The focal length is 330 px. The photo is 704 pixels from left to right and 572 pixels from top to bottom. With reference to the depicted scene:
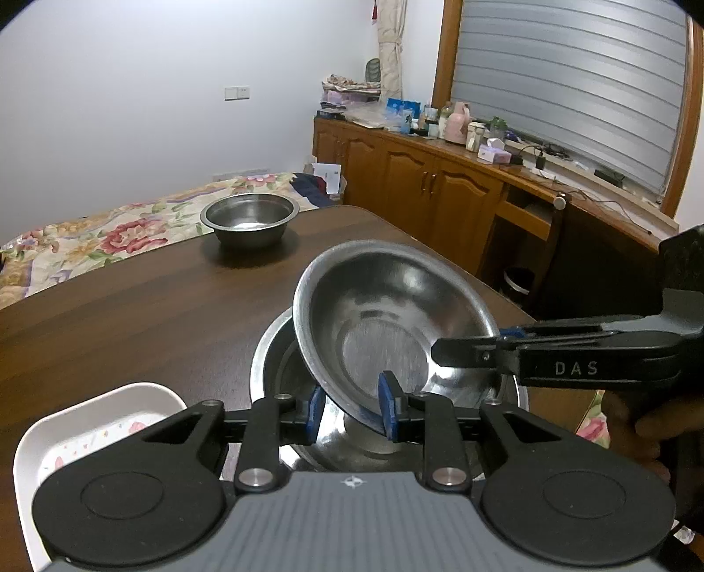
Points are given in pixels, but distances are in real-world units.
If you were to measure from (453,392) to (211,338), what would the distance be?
201mm

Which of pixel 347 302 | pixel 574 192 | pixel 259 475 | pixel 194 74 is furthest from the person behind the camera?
pixel 194 74

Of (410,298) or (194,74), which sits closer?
(410,298)

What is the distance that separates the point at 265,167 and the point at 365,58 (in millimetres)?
1141

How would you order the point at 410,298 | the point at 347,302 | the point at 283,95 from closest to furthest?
the point at 347,302
the point at 410,298
the point at 283,95

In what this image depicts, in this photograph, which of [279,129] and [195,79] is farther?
[279,129]

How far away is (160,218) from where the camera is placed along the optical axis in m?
1.054

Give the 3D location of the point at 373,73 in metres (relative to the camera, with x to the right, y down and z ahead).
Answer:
(0.115, -1.686, 1.952)

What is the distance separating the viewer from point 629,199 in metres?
1.014

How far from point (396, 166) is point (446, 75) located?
29.02 inches

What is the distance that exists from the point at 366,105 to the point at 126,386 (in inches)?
84.15

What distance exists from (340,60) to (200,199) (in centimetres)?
157.0

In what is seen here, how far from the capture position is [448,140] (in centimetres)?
154.3

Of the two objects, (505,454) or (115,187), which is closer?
(505,454)

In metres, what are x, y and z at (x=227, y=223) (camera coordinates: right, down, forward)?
(-0.178, -0.113, 0.417)

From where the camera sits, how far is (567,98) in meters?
1.118

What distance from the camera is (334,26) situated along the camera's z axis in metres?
1.668

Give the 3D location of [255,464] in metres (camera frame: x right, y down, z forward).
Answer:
(-0.023, 0.035, 0.065)

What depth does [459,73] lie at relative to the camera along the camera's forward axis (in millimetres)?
1529

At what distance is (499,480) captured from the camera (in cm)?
5.6

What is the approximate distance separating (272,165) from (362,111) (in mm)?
742

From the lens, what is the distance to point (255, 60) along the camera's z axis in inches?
61.92

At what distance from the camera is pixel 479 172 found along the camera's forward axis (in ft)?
4.010
